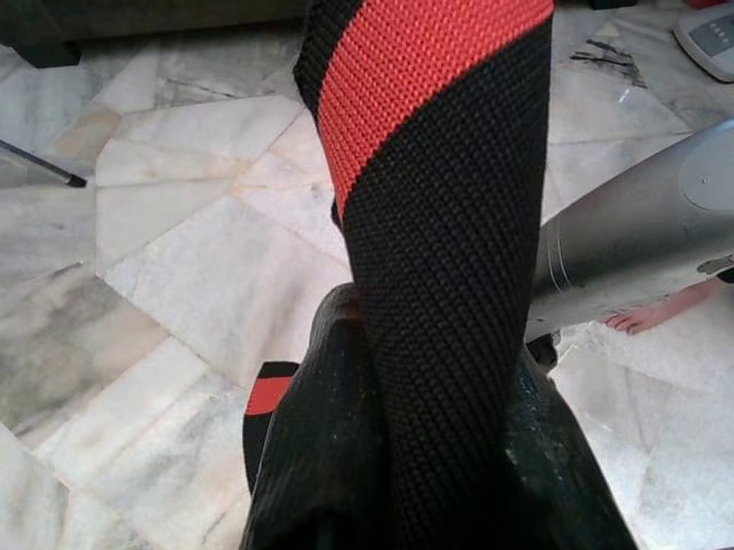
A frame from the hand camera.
Input: What's the z-distance of the surface at (15,258) from the camera? Roughly is fine.
Output: 102 centimeters
Input: How long would a straight line from the surface at (8,368) to the surface at (461,32) be? Roughly is fine.
Output: 115 centimeters
Input: Looking at this photo, what's the depth of the surface at (103,418)? Roughly is fine.
Output: 86 centimeters
